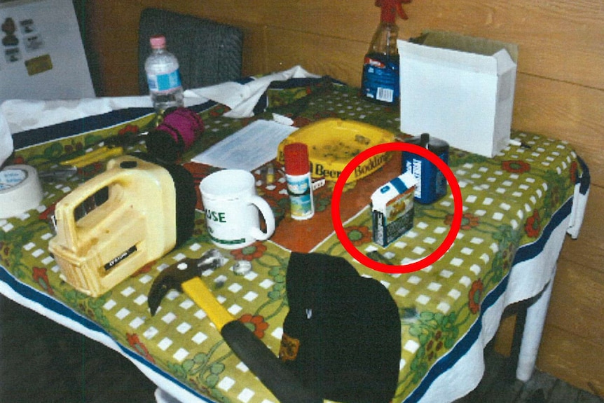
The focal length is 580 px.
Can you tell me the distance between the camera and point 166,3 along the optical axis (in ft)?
6.59

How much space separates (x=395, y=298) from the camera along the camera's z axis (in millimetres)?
794

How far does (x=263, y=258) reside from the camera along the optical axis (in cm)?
91

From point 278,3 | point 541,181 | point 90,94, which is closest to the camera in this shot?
point 541,181

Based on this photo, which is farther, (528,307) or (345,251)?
(528,307)

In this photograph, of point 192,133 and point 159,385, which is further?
point 192,133

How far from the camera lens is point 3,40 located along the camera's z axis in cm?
203

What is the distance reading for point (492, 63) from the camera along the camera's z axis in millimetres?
1044

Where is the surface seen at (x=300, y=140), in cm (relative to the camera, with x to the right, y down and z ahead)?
(0, -12, 119)

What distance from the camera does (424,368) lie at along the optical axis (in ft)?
2.47

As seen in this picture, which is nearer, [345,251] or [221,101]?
[345,251]

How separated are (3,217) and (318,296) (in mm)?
634

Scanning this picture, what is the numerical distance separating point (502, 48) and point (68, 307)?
0.95 m

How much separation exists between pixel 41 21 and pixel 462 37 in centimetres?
161

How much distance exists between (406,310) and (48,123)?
3.00ft

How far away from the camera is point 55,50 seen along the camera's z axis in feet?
7.29

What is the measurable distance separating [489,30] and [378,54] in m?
0.25

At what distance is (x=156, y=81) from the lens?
1276 millimetres

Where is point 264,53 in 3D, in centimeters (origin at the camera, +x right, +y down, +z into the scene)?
(-12, -46, 180)

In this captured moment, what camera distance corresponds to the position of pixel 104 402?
1.64 metres

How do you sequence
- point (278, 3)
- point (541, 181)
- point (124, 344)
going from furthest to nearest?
point (278, 3)
point (541, 181)
point (124, 344)

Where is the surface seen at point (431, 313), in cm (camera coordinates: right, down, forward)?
(17, 15, 78)

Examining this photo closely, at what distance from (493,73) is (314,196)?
394mm
